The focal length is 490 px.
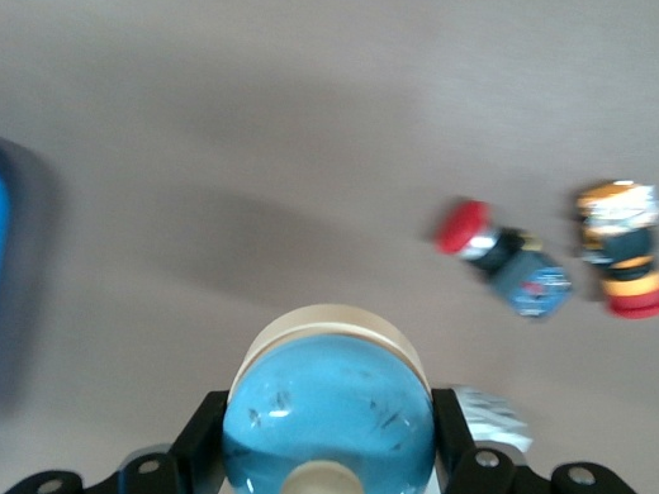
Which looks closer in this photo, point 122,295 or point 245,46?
point 245,46

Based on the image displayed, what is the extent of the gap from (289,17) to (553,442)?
0.334m

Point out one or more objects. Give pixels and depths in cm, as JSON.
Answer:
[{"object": "bell", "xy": [327, 427], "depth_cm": 11.7}]

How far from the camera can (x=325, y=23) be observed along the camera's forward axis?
277 mm

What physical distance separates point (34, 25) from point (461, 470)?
330 millimetres

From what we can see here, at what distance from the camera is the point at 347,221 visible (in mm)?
311

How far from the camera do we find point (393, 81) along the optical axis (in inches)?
11.11

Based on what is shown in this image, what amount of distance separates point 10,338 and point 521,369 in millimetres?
359

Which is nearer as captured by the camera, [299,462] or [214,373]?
[299,462]

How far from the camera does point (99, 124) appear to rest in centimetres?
30.9

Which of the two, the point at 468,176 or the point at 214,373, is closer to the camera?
the point at 468,176

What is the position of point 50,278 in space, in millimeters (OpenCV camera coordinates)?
(-189, 21, 345)

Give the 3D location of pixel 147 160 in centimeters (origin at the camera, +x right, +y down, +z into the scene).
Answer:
(-11.3, -5.5, 31.3)

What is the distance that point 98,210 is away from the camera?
0.327 meters

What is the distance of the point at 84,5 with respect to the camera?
0.949 feet

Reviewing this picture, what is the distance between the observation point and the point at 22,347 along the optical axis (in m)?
0.365

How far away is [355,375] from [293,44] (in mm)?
222

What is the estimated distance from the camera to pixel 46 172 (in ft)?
1.058
